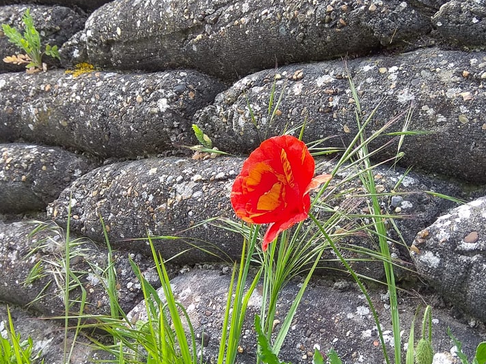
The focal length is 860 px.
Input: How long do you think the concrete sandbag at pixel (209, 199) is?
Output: 49.6 centimeters
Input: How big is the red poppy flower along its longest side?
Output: 9.2 centimeters
